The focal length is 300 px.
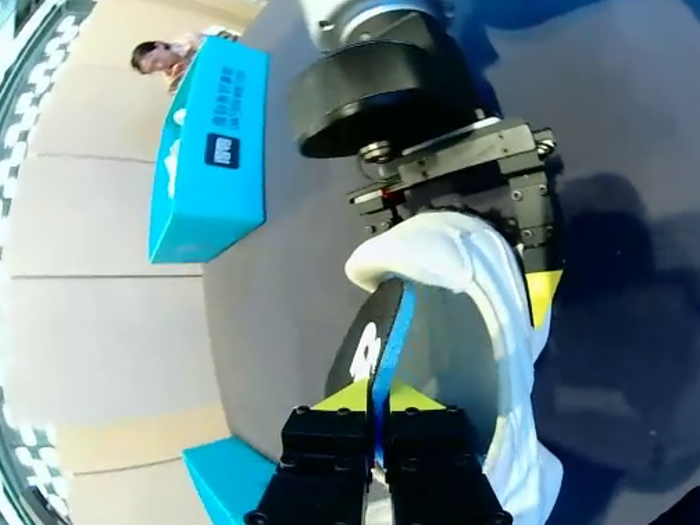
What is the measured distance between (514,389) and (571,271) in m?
0.102

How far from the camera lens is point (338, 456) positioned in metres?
0.071

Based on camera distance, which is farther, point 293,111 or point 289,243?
point 289,243

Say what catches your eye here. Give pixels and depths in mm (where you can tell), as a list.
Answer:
- thin dark insole (385, 336)
- white shoe (502, 331): 105 mm

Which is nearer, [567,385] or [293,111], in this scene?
[293,111]

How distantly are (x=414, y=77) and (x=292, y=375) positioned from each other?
1.205 feet

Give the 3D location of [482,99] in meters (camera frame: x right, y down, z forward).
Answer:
(0.102, -0.131, 0.190)

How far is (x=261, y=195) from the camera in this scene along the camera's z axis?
41.7cm

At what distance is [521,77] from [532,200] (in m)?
0.130

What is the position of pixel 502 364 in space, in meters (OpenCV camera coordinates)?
(0.061, 0.042, 0.102)

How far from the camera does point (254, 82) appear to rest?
434 millimetres

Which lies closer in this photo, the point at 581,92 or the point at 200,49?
the point at 581,92

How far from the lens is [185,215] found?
332 millimetres

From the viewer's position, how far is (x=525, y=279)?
13.1cm

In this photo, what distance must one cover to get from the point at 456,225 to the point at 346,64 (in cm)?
7.9

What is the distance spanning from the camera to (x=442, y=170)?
0.452ft

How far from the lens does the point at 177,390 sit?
1.418m

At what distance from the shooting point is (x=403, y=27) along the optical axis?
0.108 m
